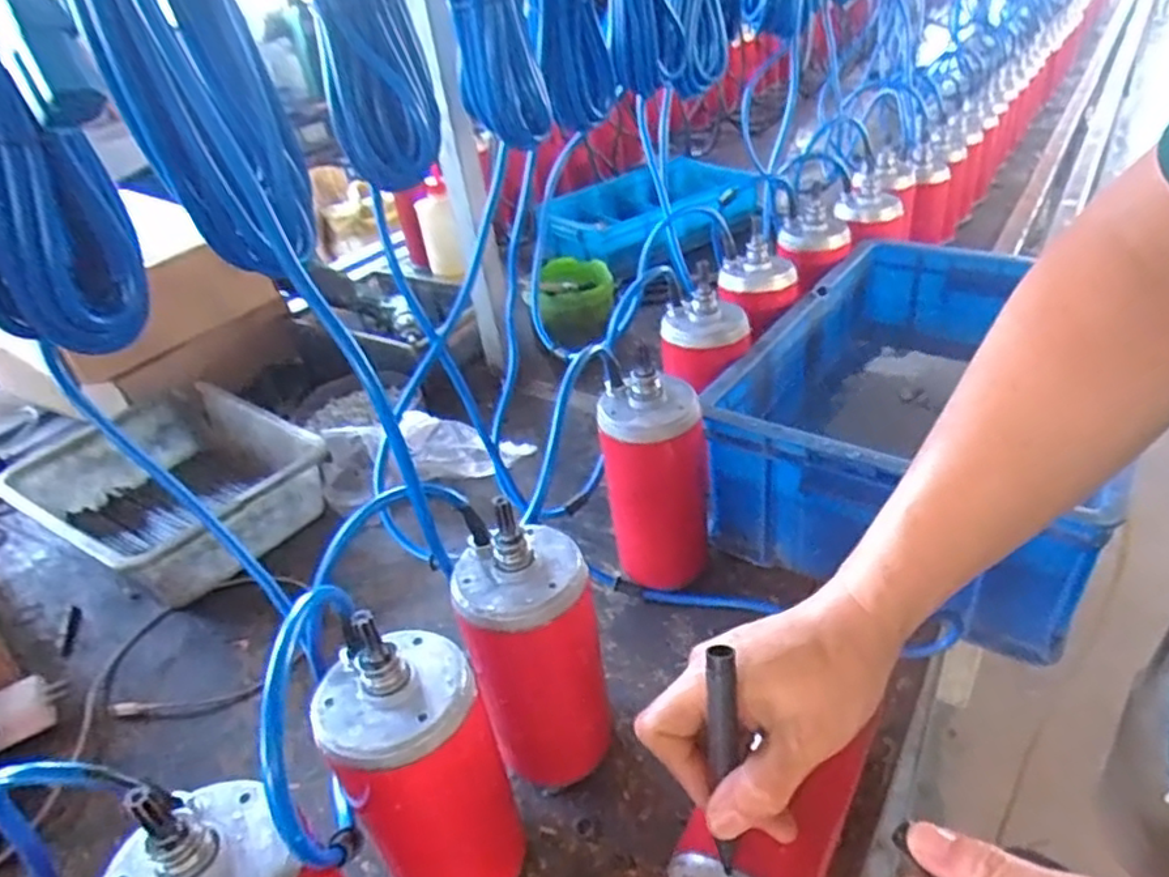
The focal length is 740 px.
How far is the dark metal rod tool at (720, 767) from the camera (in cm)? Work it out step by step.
Edges: (723, 644), (723, 868)
Real size across the line of sight ≈ 10.7 cm
Size in the image = 868 − 644 = 224 px
Distance from the camera = focal length × real size ÷ size in the image = 740 × 10.7 ÷ 224 = 35.3 cm
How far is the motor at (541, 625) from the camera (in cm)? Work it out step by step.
Edges: (496, 499), (585, 779)
Real size across the line of sight ≈ 18.0 cm
Size in the image = √((585 − 496)² + (779 − 499)²) = 294 px
Distance from the camera = focal length × real size ÷ size in the image = 740 × 18.0 ÷ 294 = 45.3 cm
